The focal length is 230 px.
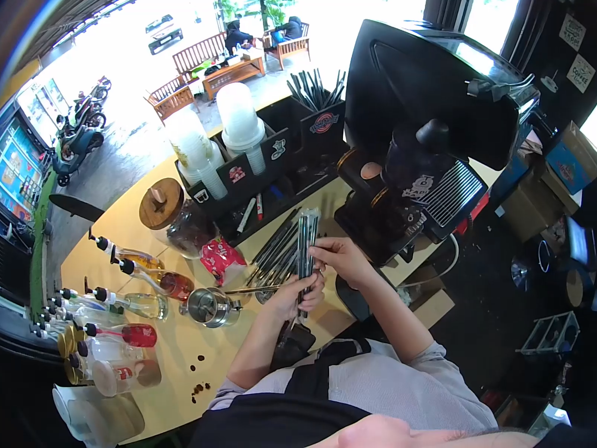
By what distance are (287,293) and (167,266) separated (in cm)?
43.1

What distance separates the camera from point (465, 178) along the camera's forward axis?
1.781 ft

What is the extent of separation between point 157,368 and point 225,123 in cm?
66.7

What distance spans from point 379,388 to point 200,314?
39.3cm

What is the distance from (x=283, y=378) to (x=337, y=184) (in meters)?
0.538

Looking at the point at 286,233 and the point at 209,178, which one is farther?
the point at 286,233

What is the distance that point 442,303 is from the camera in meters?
1.101

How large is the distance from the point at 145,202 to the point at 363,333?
0.687 meters

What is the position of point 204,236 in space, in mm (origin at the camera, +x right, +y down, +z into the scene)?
(-248, 31, 564)

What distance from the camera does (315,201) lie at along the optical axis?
0.648 metres

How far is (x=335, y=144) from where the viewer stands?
26.46 inches

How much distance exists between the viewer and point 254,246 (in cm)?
60.6

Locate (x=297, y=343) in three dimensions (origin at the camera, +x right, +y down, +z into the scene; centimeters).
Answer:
(-0.9, 28.1, 48.8)

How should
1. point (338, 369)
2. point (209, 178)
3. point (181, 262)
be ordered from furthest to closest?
point (181, 262)
point (209, 178)
point (338, 369)

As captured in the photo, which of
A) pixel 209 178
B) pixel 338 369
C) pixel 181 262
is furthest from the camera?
pixel 181 262

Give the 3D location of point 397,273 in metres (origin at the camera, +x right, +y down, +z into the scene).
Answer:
(0.257, 0.130, 0.553)

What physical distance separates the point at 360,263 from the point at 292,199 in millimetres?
312

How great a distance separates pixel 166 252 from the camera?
62.4 cm

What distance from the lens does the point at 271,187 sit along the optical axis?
26.23 inches

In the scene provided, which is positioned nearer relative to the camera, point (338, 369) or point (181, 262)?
point (338, 369)

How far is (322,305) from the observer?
21.03 inches

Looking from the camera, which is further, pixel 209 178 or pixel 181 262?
pixel 181 262

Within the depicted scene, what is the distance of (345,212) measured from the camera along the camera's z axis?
0.593 meters
